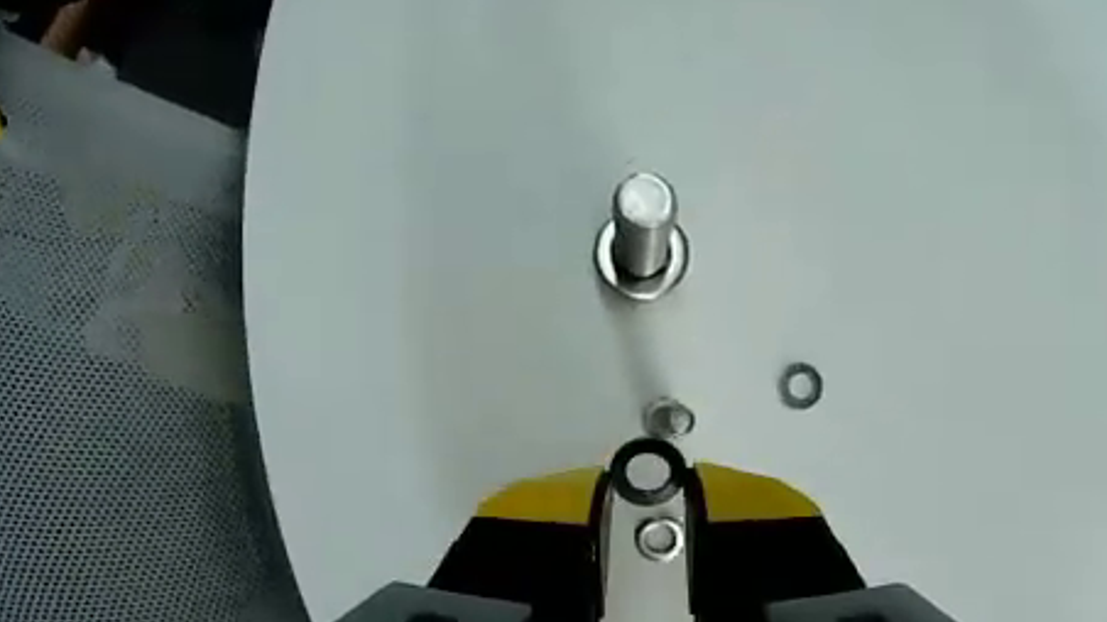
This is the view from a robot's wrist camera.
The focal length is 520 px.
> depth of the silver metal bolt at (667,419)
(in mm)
About 193 millimeters.
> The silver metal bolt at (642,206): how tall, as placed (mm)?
About 68 millimeters.
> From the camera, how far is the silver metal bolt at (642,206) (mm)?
About 150 millimeters.
